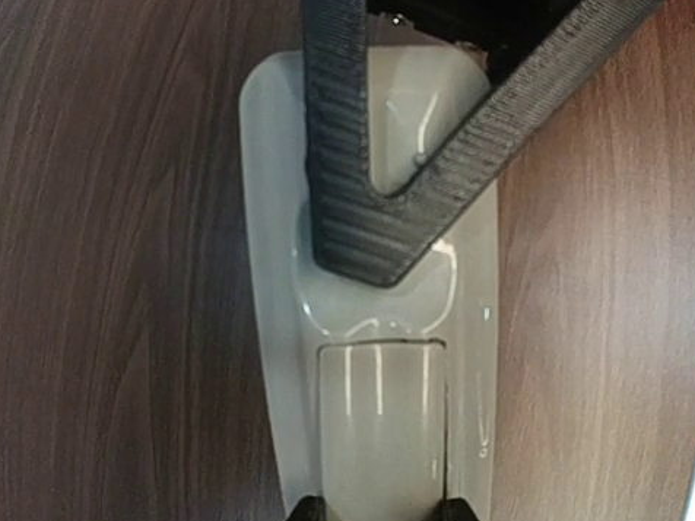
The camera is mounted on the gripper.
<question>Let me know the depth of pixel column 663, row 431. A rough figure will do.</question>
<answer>175 millimetres.</answer>
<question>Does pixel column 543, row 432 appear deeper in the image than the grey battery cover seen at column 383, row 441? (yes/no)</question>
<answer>Yes.</answer>
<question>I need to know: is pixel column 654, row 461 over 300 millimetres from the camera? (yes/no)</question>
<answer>No.</answer>
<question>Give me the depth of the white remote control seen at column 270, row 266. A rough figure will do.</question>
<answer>91 millimetres.</answer>
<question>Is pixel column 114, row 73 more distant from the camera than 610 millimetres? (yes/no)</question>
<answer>No.</answer>
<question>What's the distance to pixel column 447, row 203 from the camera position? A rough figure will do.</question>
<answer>76 millimetres.</answer>
